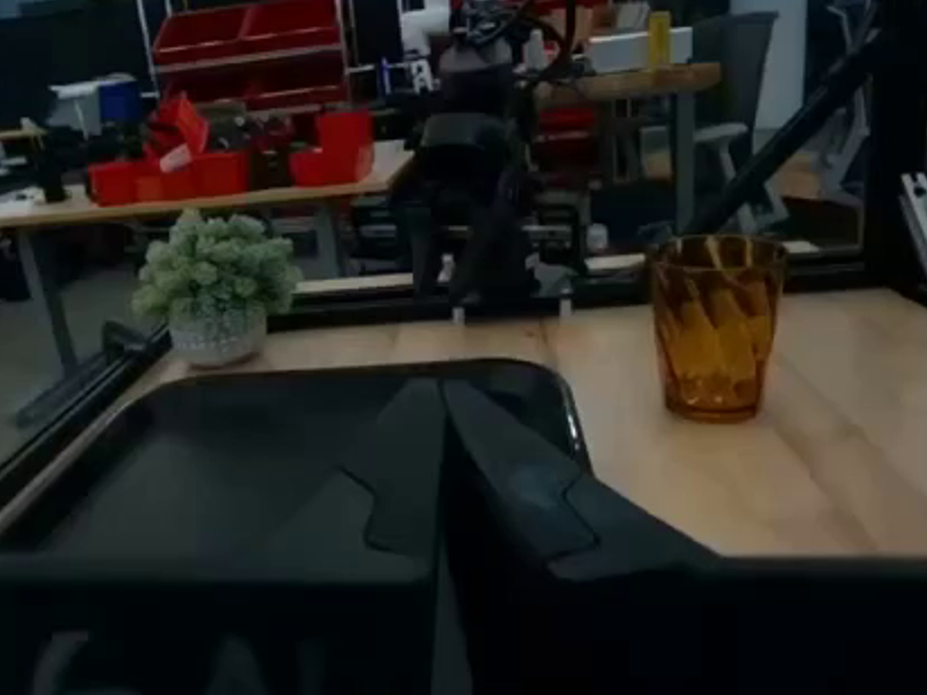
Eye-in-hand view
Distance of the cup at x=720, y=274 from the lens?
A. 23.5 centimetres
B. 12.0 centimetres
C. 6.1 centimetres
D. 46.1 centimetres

D

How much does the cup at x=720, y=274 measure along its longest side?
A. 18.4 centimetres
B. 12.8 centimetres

B

